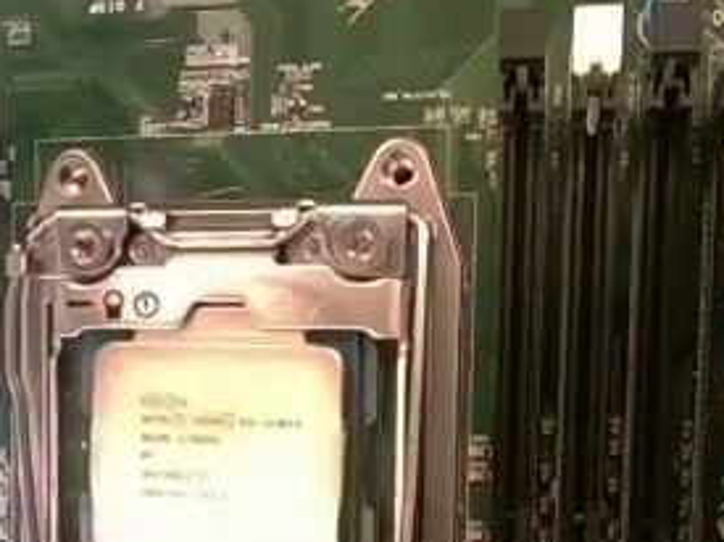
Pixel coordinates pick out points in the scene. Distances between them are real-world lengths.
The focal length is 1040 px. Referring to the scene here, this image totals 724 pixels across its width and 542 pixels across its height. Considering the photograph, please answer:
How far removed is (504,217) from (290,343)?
0.038 metres

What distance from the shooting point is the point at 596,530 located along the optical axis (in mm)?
157

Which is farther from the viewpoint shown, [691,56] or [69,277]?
[69,277]

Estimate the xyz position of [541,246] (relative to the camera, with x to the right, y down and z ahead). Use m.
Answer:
(0.027, -0.003, 0.163)

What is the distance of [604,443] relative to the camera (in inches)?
6.22

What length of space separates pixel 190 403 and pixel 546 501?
0.189 ft

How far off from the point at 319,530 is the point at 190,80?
7.7cm

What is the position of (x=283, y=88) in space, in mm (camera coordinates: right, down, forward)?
(-13, -29, 174)

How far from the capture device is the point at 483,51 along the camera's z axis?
6.65 inches

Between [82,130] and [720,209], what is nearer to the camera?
[720,209]

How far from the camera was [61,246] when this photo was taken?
17.4 cm

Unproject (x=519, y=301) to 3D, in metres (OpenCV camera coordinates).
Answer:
(0.024, 0.005, 0.163)

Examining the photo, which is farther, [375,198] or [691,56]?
[375,198]

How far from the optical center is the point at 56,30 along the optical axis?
182 mm

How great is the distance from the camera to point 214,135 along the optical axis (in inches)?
6.91

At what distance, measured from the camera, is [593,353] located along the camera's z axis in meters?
0.159

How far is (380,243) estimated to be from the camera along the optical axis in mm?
163

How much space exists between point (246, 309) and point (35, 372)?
0.130 ft

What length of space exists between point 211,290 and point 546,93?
59 millimetres

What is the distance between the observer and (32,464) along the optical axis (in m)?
0.173
